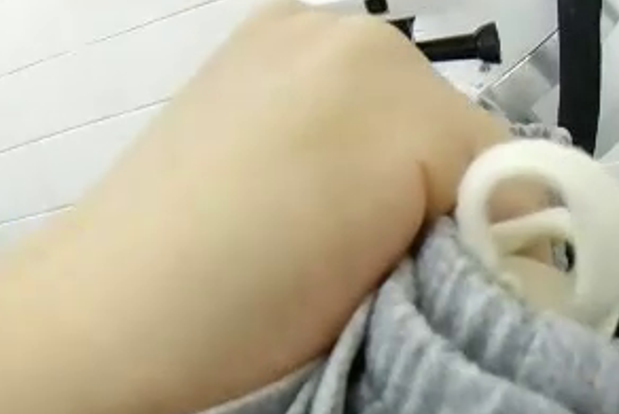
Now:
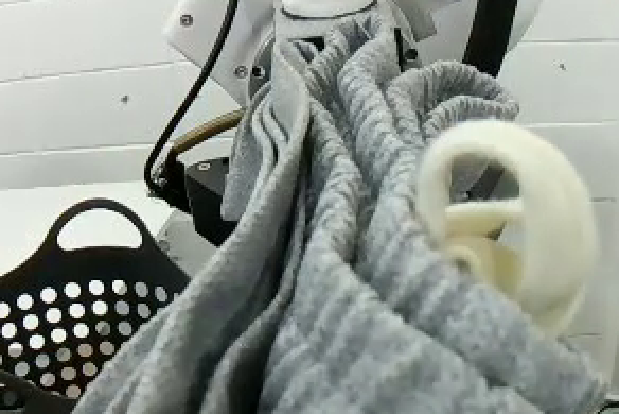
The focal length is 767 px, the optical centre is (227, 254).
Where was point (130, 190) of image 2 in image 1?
hidden
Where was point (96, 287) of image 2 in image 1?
hidden
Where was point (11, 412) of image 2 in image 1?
out of view
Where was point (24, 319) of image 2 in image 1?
out of view
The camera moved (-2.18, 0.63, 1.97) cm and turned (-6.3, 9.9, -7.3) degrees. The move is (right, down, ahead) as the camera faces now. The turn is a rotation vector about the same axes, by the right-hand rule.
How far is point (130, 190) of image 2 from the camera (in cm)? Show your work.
Same point in image 1: hidden, so can't triangulate
Depth by eye ≈ 141.2 cm
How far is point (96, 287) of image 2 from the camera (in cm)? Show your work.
Same point in image 1: hidden, so can't triangulate
Depth by eye ≈ 70.2 cm
